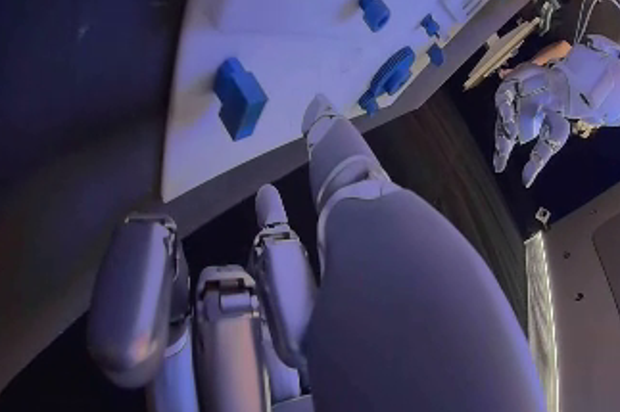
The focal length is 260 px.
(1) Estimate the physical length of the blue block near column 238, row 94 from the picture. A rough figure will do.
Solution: Looks like 3 centimetres.
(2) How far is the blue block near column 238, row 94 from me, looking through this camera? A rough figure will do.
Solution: The blue block near column 238, row 94 sits about 9 centimetres away.
